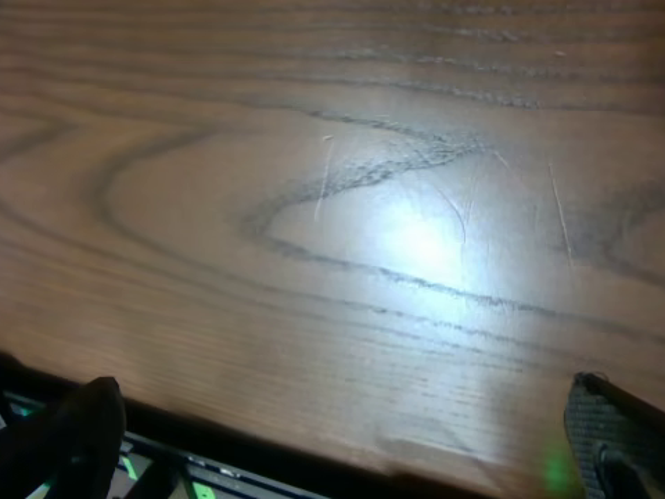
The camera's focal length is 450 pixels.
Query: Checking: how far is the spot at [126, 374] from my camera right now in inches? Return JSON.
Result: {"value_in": 12.3}
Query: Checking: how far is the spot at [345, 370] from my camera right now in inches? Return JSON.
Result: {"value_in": 9.2}
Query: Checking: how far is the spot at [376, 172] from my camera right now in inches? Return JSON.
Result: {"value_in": 6.9}
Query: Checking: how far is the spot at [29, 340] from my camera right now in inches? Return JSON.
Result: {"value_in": 13.4}
